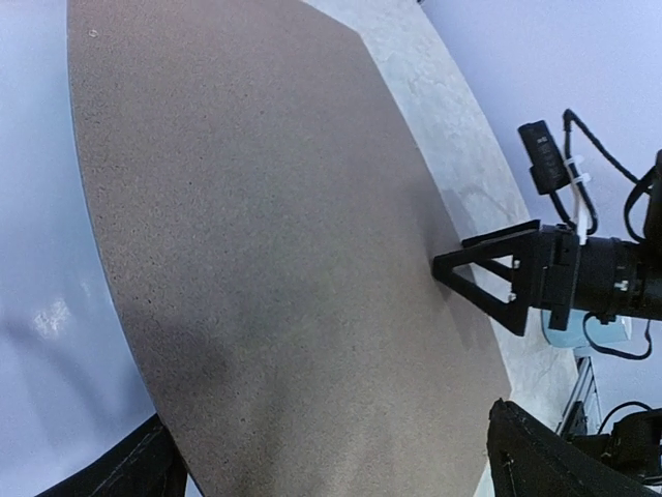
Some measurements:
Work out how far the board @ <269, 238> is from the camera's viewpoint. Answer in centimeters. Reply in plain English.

The board @ <269, 238> has a depth from the camera of 14.8cm.

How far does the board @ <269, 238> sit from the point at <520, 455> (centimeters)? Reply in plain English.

distance from the point at <520, 455> to the board @ <269, 238> is roughly 11.9cm

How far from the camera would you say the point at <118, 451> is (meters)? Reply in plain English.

The point at <118, 451> appears at a camera distance of 0.067m.

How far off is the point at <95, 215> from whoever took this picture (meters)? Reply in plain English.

The camera sees the point at <95, 215> at a depth of 0.094m.

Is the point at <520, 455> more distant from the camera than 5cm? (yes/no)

yes

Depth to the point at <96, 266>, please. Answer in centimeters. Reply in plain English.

The camera is separated from the point at <96, 266> by 14.9cm.

